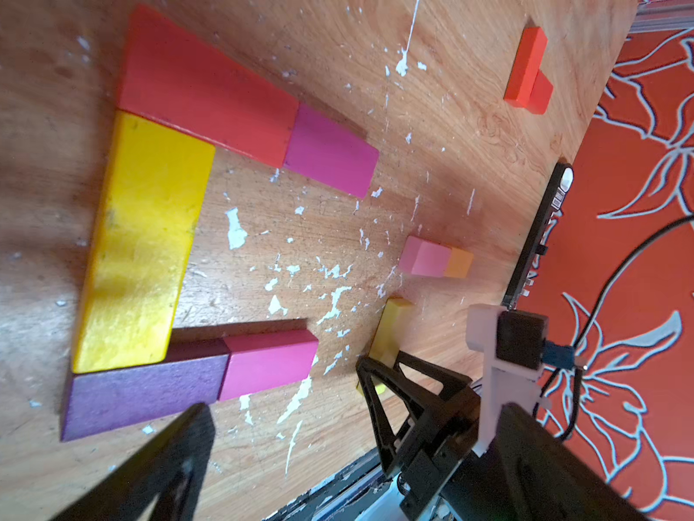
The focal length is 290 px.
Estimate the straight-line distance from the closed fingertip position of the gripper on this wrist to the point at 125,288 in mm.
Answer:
93

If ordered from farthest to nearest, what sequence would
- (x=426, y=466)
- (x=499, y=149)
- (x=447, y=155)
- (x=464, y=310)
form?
(x=464, y=310), (x=499, y=149), (x=447, y=155), (x=426, y=466)

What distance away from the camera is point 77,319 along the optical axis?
0.358 ft

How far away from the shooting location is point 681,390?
50.0 centimetres

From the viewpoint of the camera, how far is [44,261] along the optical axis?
103mm

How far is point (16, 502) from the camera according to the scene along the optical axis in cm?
12.4

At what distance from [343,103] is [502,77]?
198 millimetres

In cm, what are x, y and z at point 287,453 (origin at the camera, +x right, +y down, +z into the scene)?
(-4.7, 14.4, 23.9)

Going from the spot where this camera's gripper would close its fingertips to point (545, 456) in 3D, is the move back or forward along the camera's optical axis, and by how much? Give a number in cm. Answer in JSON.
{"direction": "back", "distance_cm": 2.6}

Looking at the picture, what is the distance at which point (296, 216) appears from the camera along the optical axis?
16.6 centimetres

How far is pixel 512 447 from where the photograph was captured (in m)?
0.086

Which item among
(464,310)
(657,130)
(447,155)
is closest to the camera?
(447,155)

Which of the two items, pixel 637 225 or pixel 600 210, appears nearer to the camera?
pixel 637 225

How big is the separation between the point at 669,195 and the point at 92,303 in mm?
805

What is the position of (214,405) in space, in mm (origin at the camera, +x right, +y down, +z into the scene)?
(-77, 79, 174)

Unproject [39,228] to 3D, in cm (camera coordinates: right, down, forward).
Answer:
(-10.3, -1.0, 9.9)

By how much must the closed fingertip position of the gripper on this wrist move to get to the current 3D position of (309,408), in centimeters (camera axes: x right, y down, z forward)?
(-3.2, 6.4, 14.2)

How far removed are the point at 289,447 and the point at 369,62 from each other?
264 mm

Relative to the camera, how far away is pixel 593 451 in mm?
579

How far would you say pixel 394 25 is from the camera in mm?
165

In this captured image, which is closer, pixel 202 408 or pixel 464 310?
pixel 202 408

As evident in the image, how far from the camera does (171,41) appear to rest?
9.3cm

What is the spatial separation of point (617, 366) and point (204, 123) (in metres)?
0.772

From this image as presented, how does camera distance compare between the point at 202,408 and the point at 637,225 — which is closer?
the point at 202,408

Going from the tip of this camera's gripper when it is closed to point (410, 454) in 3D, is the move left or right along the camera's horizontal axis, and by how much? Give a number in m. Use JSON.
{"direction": "right", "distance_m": 0.044}

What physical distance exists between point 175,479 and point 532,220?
1.841 feet

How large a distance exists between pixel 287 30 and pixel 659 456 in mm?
820
